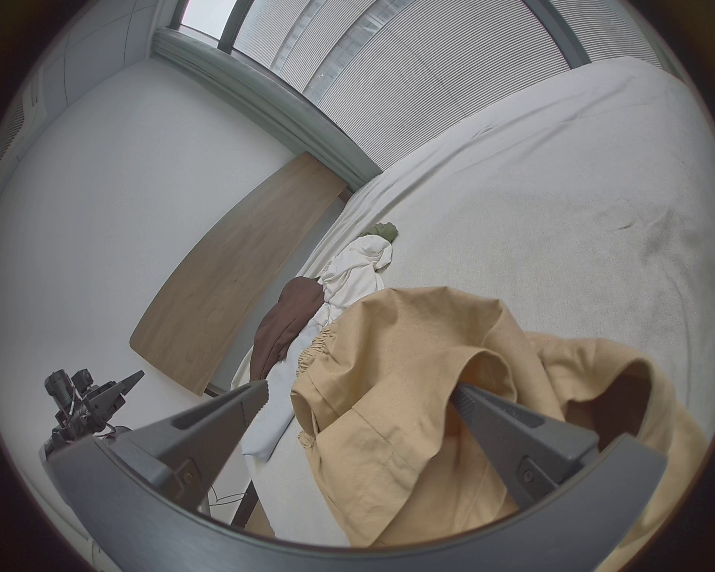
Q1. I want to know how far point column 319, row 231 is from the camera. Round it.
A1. The camera is 115 cm from point column 319, row 231.

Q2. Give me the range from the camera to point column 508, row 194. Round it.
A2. It's about 22 cm away.

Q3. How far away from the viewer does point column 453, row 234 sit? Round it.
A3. About 28 cm.

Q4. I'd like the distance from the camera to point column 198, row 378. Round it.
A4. I'd say 61 cm.

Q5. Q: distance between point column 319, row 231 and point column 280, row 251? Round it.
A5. Roughly 32 cm in a straight line.

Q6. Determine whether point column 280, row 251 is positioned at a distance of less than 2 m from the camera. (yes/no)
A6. yes

